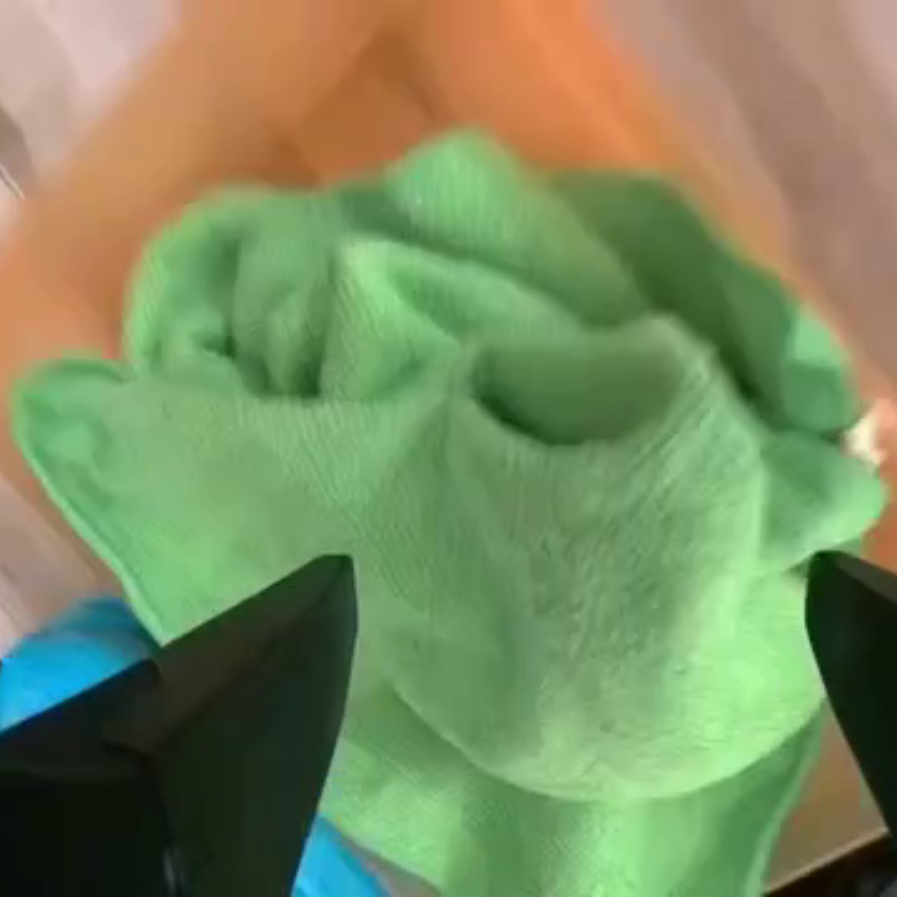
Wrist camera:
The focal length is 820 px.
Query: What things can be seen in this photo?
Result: A crumpled green cloth, an orange-brown surface under it, something bright blue at the lower left, and two black gripper fingers.
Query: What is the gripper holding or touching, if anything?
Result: It doesn't seem to be gripping anything, though its fingers are very near or may be touching the item in front of them.
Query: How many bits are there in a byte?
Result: Eight bits
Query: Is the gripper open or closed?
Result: The gripper is open, with its two fingers spread wide apart.
Query: How far forward of the tool tip is the green towel at [526, 502], along the tool axis (millimeters)? Answer in JSON.
Result: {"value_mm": 50}
